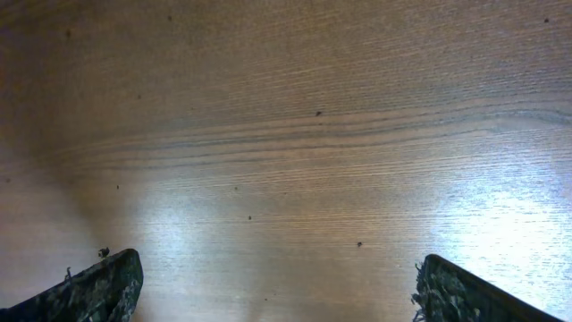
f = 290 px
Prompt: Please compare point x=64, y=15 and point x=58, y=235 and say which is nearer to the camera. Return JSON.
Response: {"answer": "point x=64, y=15"}

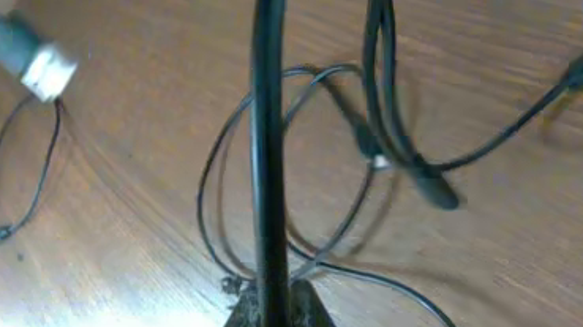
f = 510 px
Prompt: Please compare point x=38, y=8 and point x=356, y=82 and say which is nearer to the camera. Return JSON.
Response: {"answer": "point x=356, y=82"}

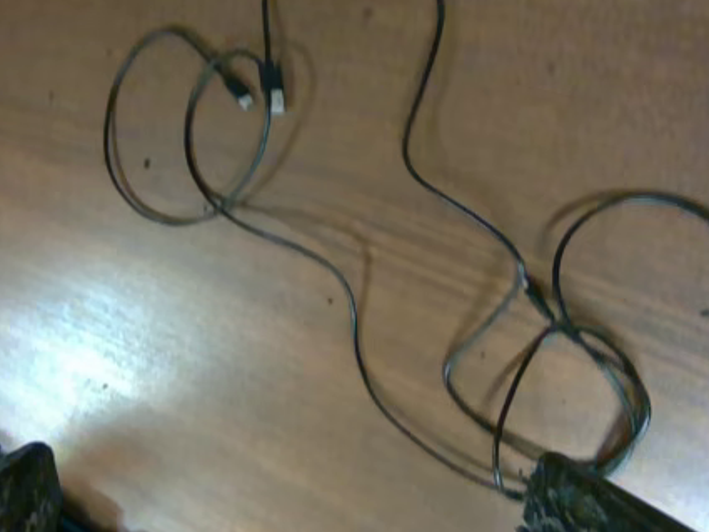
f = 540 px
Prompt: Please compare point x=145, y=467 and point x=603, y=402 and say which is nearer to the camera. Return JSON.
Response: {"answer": "point x=603, y=402"}

